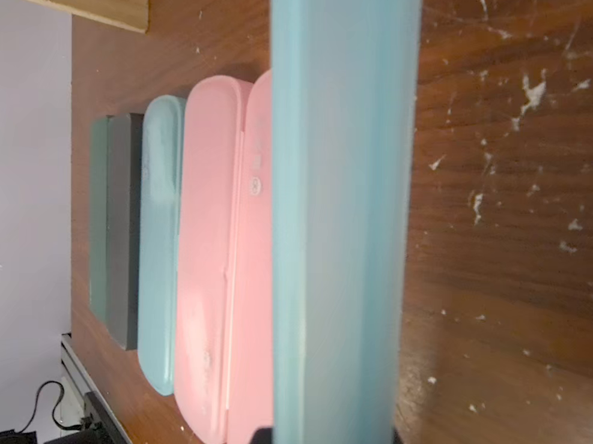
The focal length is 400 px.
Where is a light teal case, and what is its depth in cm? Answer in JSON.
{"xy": [162, 152], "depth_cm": 31.1}
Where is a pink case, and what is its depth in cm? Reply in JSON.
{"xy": [214, 111], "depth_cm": 25.1}
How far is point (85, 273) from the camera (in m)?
0.582
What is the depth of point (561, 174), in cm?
12.1
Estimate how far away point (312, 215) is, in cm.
5.4
